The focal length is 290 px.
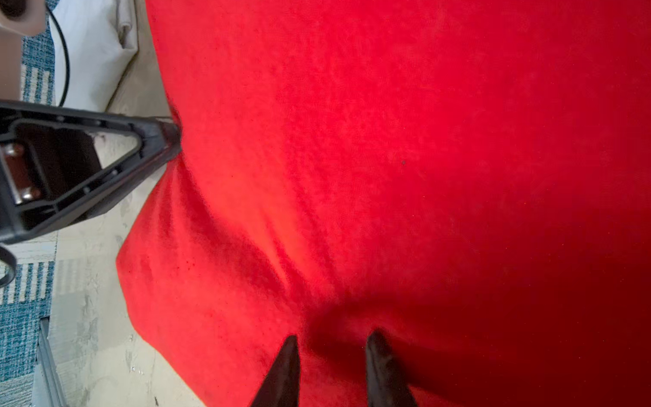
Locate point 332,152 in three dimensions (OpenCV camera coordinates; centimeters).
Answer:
(0.2, -1.6, 9.5)

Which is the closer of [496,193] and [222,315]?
[496,193]

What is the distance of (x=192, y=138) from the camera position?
0.15 metres

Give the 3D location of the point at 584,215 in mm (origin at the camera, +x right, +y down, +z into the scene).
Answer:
(57, 2, 62)

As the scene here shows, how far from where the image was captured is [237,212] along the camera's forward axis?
0.409 feet

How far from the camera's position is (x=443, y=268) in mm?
82

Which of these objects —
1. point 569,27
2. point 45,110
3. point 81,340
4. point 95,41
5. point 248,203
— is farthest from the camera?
point 81,340

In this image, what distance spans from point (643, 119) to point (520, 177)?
2.3 cm

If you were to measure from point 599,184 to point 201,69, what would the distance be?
0.15 meters

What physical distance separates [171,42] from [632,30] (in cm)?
18.2

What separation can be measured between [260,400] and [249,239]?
0.203ft

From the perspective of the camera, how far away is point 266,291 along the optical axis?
0.12 m

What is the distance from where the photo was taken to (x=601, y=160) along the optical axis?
59 millimetres

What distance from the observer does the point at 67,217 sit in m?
0.15

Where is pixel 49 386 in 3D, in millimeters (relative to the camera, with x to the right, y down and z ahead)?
(-451, 277, 499)

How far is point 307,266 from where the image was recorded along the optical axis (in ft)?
0.35

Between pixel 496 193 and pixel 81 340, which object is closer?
pixel 496 193

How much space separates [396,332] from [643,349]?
5.5 centimetres

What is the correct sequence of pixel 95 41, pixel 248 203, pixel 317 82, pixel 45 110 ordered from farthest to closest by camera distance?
pixel 95 41, pixel 45 110, pixel 248 203, pixel 317 82

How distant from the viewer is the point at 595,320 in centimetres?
6.5

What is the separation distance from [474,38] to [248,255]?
4.11 inches

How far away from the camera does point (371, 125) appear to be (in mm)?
87

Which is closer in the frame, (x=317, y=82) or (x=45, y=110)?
(x=317, y=82)
